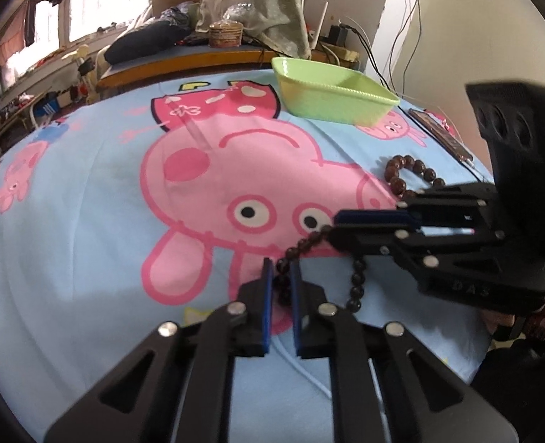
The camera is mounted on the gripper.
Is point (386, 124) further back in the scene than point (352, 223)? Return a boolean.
true
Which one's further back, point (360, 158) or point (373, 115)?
point (373, 115)
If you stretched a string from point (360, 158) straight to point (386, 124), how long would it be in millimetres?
147 mm
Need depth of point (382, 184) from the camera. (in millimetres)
191 mm
